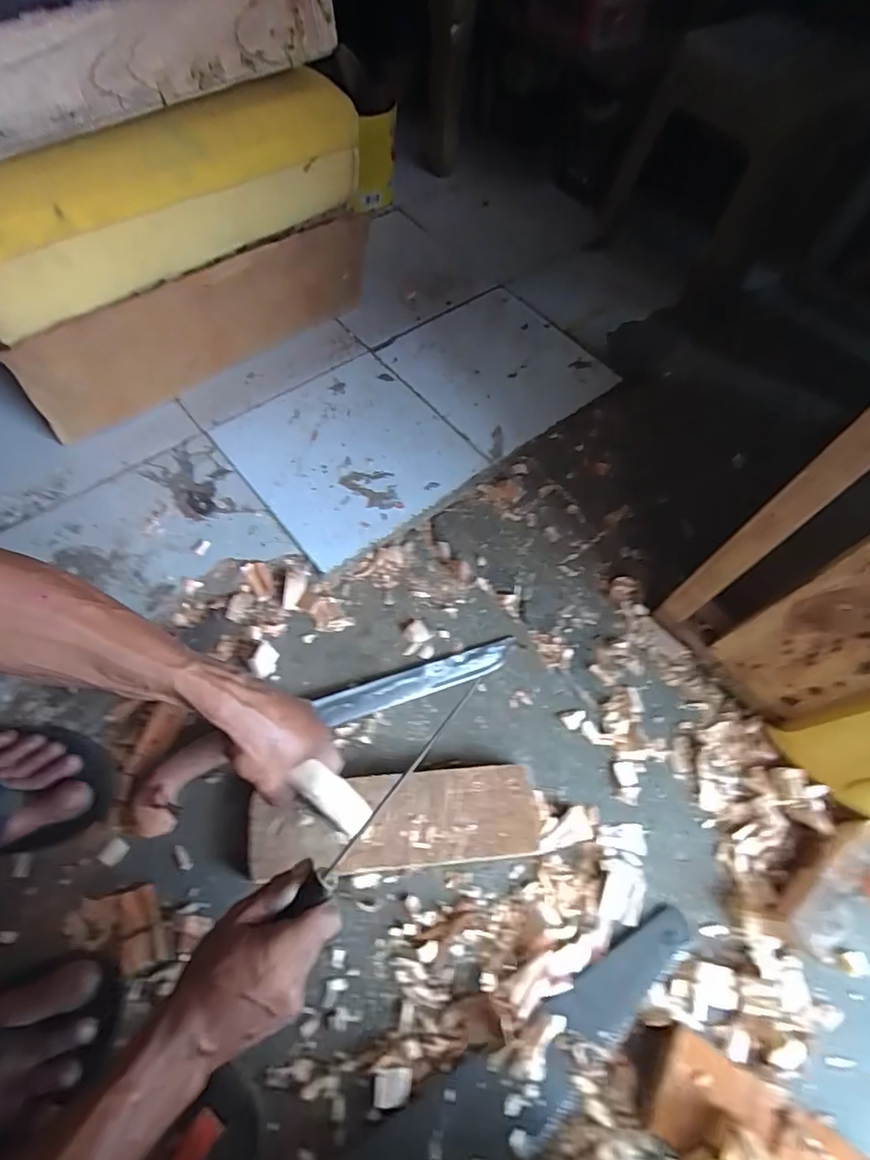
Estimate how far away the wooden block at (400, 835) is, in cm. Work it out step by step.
Edge pixels: (247, 841), (539, 810)
True size ≈ 28.9 cm
Size in pixels = √((539 − 247)² + (841 − 810)²) = 294 px
Focal length ≈ 550 px
Distance from the camera = focal length × true size / size in pixels = 550 × 28.9 / 294 = 54.1 cm
